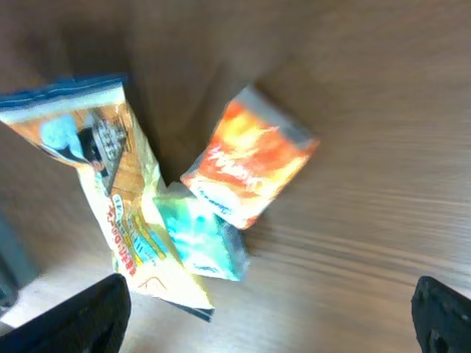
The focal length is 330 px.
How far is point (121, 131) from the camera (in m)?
0.198
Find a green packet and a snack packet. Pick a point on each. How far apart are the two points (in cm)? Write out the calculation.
Green packet: pixel (206, 239), depth: about 23.5 cm
Snack packet: pixel (259, 149), depth: about 18.2 cm
Offset in the image plane: about 7.3 cm
Depth offset = 23.5 - 18.2 = 5.3 cm
Total distance = sqrt(offset in the image plane^2 + depth offset^2) = sqrt(7.3^2 + 5.3^2) = 9.0 cm
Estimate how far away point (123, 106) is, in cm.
19.4
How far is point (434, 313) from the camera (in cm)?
8.3
